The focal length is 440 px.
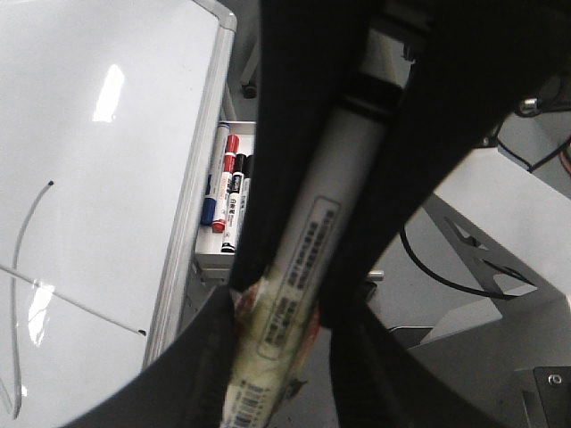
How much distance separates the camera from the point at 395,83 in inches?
3.56

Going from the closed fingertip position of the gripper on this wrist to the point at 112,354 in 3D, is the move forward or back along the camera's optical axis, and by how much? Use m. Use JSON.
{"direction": "forward", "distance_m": 0.153}

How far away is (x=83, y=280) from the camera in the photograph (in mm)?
276

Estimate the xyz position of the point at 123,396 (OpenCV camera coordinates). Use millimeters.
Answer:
(-24, 30, 67)

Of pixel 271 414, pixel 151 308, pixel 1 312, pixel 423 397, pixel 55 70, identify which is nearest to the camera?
pixel 423 397

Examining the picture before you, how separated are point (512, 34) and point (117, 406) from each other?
0.085 m

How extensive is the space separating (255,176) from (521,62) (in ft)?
0.169

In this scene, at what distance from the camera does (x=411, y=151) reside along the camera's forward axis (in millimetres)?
81

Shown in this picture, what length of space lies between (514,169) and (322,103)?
464 mm

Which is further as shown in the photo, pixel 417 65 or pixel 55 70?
pixel 55 70

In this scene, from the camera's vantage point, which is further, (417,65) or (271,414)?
(271,414)

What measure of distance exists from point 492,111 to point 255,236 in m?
0.051

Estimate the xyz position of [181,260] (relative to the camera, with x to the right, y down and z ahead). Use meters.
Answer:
(-0.076, 0.047, 0.321)

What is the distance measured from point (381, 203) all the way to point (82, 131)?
28.9 cm

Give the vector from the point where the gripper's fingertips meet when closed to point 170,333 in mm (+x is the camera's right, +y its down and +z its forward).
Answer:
(-76, 58, 176)

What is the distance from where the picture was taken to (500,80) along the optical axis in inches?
2.97

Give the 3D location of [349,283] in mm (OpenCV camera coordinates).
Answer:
(13, 19, 93)

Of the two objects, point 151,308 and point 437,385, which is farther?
point 151,308

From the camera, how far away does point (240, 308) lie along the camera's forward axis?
0.341 ft

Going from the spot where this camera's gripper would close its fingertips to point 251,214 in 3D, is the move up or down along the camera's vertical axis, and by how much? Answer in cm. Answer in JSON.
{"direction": "up", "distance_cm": 2.9}

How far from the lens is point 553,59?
74 mm

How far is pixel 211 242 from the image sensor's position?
0.520 meters

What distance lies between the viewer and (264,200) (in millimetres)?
90

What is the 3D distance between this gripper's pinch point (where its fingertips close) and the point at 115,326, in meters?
0.199

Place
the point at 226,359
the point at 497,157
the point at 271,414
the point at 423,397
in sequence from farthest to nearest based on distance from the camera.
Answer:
the point at 497,157
the point at 271,414
the point at 226,359
the point at 423,397

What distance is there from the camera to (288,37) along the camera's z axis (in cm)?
8.0
